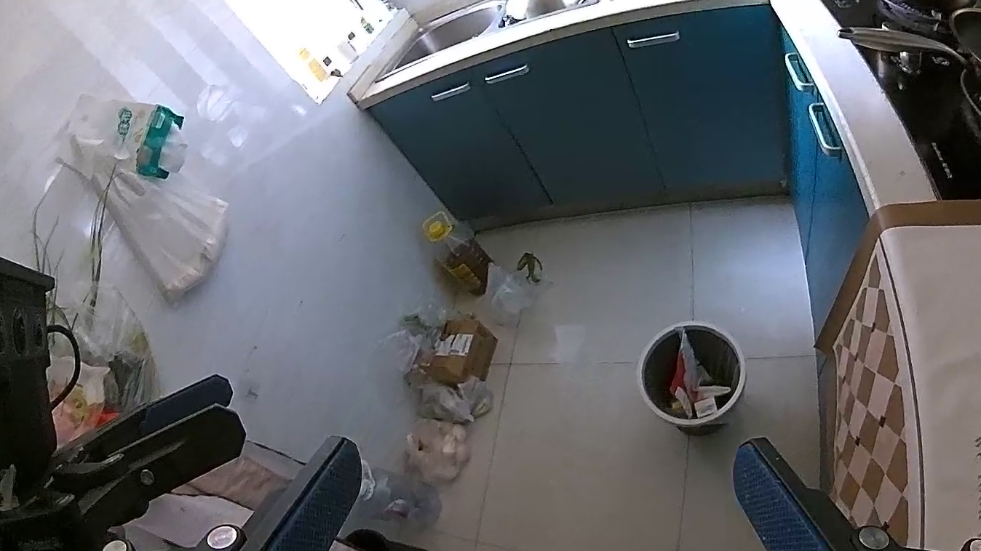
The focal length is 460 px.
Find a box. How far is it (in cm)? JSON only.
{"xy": [466, 345], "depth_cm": 138.5}
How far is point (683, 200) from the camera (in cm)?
148.8
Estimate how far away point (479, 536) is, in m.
1.202
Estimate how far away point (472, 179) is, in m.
1.518
